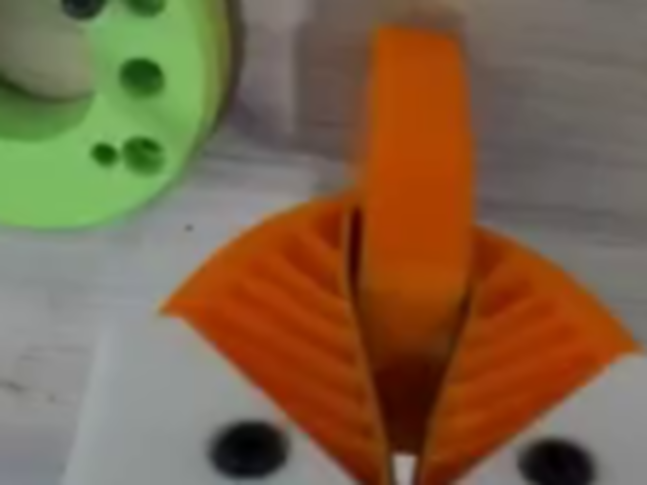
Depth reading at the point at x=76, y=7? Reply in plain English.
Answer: Somewhere near 8 inches.
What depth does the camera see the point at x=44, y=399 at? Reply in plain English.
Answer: I'd say 12 inches.
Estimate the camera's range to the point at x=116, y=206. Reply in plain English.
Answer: Approximately 10 inches.
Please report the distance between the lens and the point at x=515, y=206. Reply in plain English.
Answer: 10 inches or so.
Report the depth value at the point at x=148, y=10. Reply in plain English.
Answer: 9 inches.
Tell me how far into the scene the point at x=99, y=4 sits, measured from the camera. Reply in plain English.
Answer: Roughly 8 inches from the viewpoint.
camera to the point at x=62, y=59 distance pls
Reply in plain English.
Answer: 10 inches, roughly.
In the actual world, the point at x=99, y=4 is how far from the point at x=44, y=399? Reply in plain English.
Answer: ~6 inches
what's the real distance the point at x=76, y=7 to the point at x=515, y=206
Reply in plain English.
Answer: That's roughly 4 inches.
